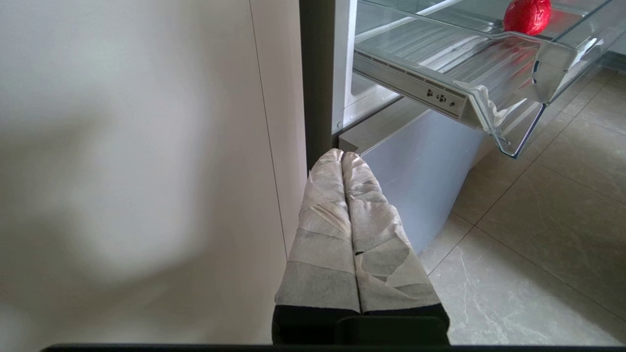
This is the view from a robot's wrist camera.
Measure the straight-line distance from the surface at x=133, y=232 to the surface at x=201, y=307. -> 257 mm
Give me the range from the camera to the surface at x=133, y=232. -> 398 mm
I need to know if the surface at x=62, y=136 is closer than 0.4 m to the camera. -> yes
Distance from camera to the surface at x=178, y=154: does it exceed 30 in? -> no
